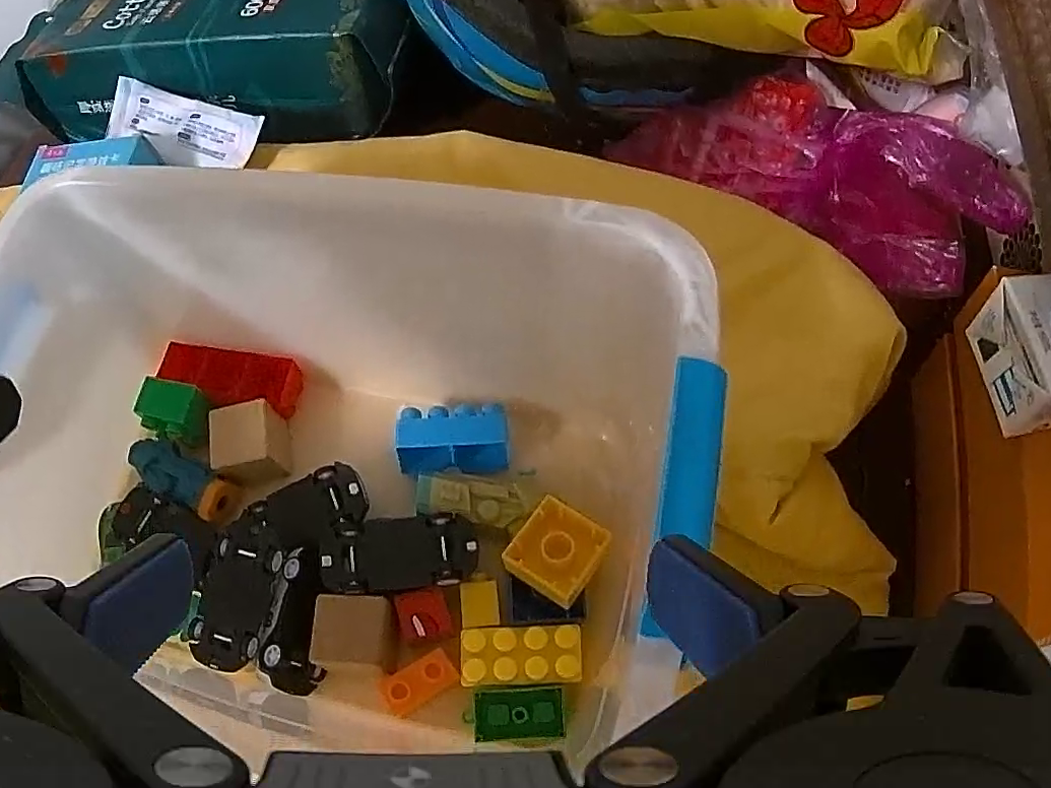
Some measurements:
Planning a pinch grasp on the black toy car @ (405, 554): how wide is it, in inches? 1.2 inches.
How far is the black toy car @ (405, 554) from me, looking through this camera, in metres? 0.311 metres.
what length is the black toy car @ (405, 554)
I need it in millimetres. 69 millimetres.
